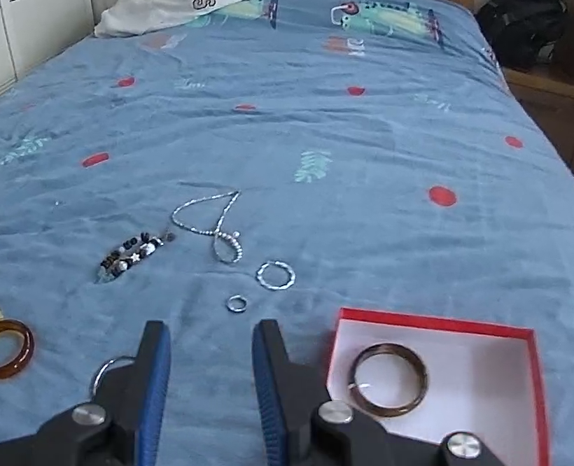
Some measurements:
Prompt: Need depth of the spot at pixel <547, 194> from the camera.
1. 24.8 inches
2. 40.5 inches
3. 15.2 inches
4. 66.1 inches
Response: 1.

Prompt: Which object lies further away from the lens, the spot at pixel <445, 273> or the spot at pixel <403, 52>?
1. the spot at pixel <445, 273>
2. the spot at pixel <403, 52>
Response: 2.

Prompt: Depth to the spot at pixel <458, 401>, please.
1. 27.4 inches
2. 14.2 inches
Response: 2.

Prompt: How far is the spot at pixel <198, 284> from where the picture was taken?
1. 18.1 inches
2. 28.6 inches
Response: 1.

